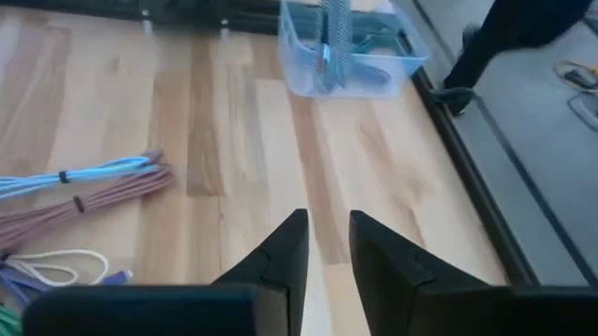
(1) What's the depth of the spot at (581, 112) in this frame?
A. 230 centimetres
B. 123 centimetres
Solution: A.
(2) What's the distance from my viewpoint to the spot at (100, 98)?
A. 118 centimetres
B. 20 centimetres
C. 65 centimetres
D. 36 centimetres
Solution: D.
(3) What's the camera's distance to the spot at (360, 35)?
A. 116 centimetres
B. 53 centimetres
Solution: B.
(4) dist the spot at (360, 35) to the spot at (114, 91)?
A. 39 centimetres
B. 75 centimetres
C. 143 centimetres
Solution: A.
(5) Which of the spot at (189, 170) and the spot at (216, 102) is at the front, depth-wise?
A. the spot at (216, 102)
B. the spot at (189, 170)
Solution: B.
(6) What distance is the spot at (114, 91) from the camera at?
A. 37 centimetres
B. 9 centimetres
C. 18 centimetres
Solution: A.
